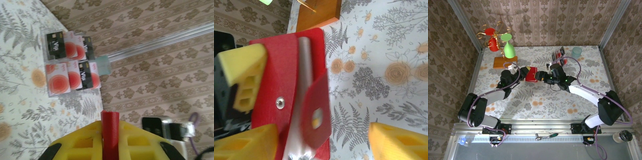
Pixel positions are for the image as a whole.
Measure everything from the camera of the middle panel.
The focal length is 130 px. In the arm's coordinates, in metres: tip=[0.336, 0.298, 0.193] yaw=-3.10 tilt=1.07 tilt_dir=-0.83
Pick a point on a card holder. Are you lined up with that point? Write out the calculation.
Card holder: at (277, 76)
Spot straight below the gripper: (408, 122)
Gap right in the picture ≈ -0.021 m
Gap up in the picture ≈ 0.040 m
Picture right, in the arm's axes = (cos(yaw), sin(yaw)) = (cos(-3.10), sin(-3.10)) = (-0.999, -0.042)
Picture up, in the arm's axes = (-sin(yaw), cos(yaw)) = (0.042, -0.999)
Move = gap right × picture right + gap up × picture up = -0.021 × (-0.999, -0.042) + 0.040 × (0.042, -0.999) = (0.023, -0.039) m
Target = tip + move = (0.336, 0.298) + (0.023, -0.039) = (0.359, 0.259) m
Distance to move = √(0.023² + (-0.039)²) = 0.045 m
Lined up (within 0.02 m)? 0.045 ≥ 0.02, so no
